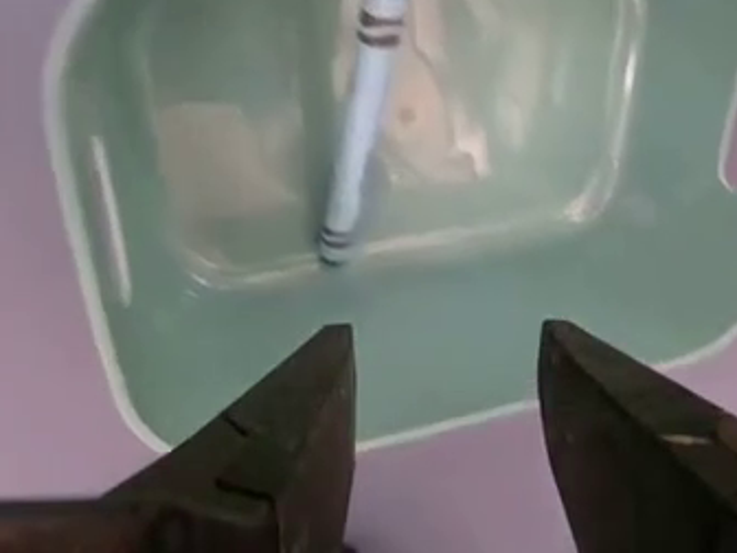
Looking at point x=733, y=523 and point x=481, y=314, what sits nearer the lens is point x=733, y=523.
Between point x=545, y=34 and point x=25, y=23, the nearer to the camera turns out to be point x=25, y=23.
Going straight from point x=25, y=23 to point x=400, y=205 covers 4 inches.
Measured from the camera, point x=455, y=356 is 7 inches away.
The range from the camera to point x=483, y=448 is 10 inches.
The estimated depth of point x=400, y=205 from the camera is 8 inches.
The distance of point x=733, y=523 from point x=481, y=314 is about 5 inches.
